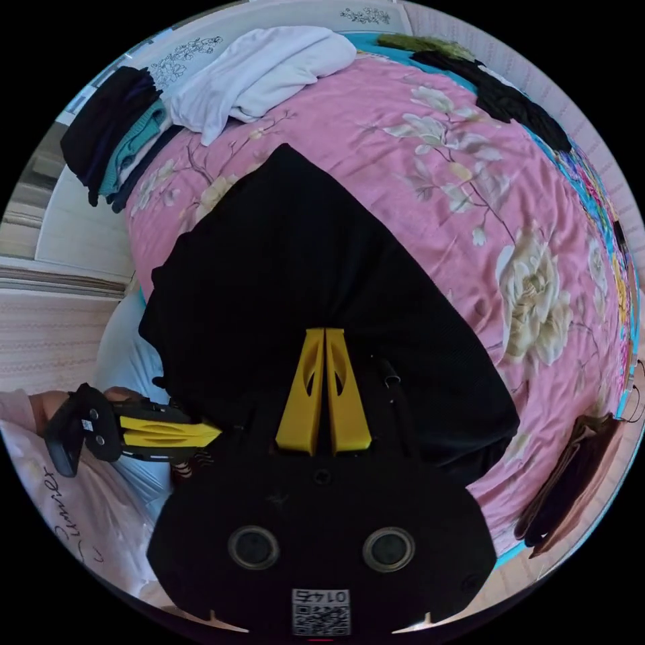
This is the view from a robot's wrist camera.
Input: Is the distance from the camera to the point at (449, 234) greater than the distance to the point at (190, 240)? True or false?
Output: False
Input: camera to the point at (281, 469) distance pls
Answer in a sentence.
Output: The point at (281, 469) sits about 4.5 cm away.
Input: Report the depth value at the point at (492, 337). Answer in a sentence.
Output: It's 14.1 cm away.
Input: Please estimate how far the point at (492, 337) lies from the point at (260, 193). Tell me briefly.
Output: Somewhere around 27.5 cm.
